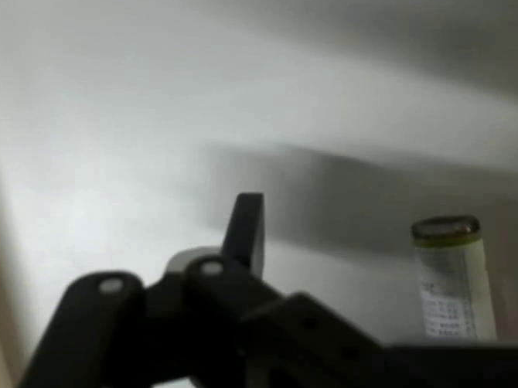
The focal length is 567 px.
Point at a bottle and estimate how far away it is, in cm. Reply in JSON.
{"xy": [455, 293], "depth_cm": 19.6}
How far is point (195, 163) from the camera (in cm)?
20.9
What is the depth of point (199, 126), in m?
0.209
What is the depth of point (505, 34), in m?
0.215
